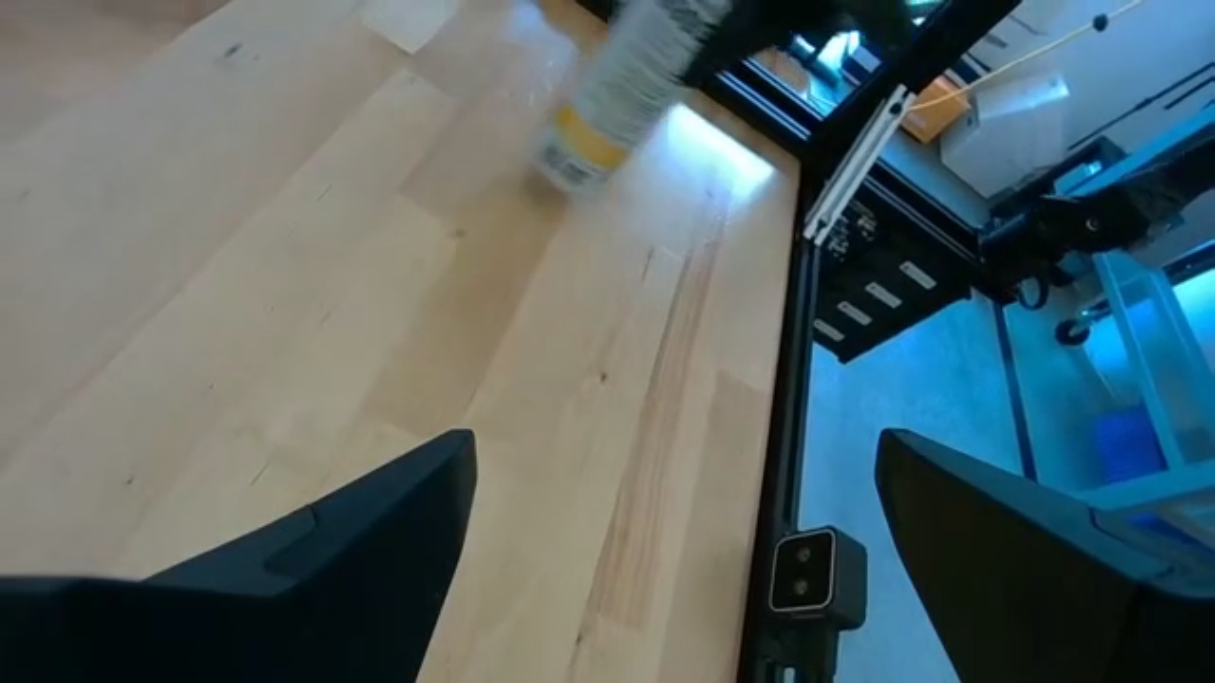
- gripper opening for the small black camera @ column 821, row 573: 0.048 m
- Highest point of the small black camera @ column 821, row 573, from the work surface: 0.058 m
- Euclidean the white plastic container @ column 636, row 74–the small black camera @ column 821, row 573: 0.291 m
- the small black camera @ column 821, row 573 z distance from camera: 0.319 m
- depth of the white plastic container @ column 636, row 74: 0.350 m
